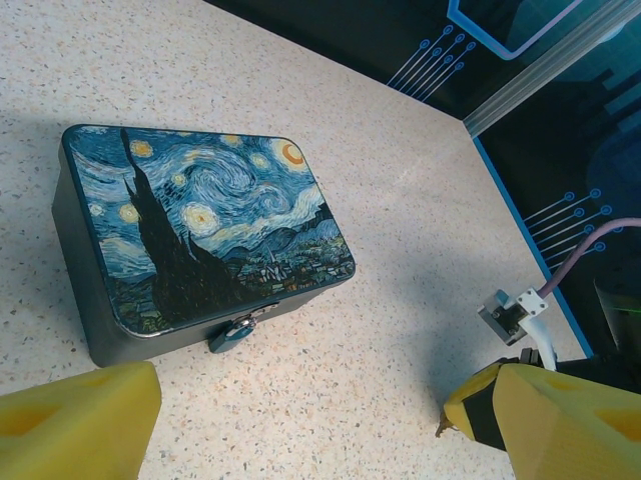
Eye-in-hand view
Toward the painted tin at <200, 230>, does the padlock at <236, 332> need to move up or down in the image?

up

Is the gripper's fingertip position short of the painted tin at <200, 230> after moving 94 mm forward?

yes

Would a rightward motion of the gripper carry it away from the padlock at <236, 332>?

yes

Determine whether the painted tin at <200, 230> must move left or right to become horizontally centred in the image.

right

